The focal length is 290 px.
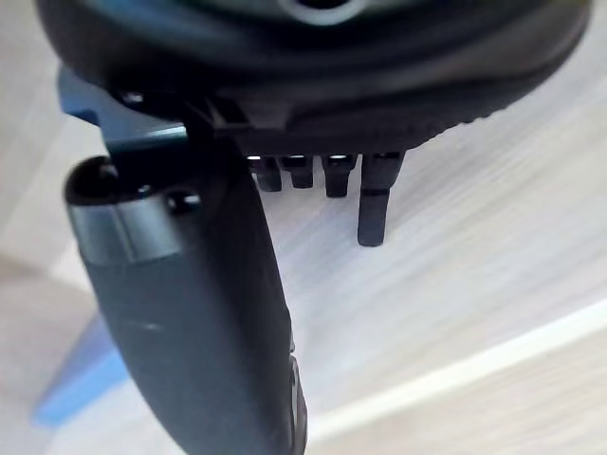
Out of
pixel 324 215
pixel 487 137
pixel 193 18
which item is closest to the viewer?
pixel 193 18

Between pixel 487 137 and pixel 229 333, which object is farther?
pixel 487 137

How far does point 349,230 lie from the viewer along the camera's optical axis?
0.163 m

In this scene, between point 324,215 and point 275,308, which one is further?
point 324,215

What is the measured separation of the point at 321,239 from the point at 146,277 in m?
0.131

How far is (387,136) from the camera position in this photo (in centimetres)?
6.4

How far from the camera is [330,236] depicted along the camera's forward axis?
0.560 ft

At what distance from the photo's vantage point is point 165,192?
4.5 centimetres

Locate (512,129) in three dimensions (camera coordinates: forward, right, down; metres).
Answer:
(0.123, 0.087, -0.044)

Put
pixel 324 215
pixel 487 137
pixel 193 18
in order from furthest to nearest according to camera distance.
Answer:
pixel 324 215 > pixel 487 137 > pixel 193 18

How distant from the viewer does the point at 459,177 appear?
0.129 metres

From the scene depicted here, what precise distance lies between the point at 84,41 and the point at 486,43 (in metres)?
0.059

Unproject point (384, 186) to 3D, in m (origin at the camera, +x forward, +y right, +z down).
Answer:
(0.120, 0.031, -0.019)

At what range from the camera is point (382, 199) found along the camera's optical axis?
12.8cm

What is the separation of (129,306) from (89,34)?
4.3 centimetres

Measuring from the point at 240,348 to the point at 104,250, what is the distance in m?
0.029

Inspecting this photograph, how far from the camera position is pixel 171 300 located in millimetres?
49

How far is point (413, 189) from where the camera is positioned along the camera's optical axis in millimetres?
144

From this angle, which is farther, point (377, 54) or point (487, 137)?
point (487, 137)

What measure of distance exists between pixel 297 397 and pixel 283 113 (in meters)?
0.073

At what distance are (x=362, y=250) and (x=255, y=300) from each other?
101 millimetres

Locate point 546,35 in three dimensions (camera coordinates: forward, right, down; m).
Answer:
(0.043, 0.037, -0.030)

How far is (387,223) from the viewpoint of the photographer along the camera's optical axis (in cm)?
14.6
